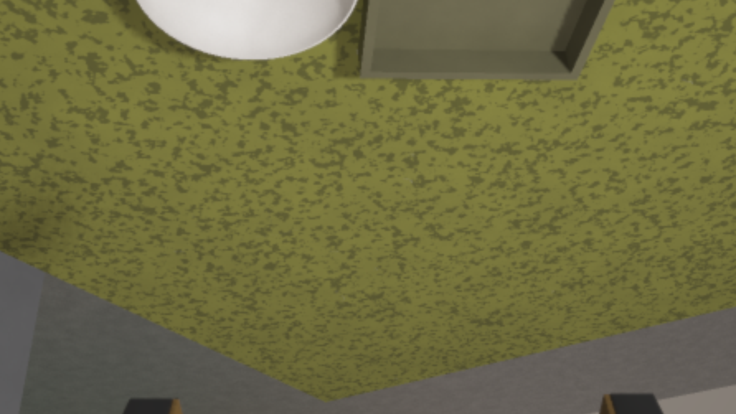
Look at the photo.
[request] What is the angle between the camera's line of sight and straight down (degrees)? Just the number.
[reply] 59
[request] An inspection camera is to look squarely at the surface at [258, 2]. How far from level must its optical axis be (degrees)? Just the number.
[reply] 54
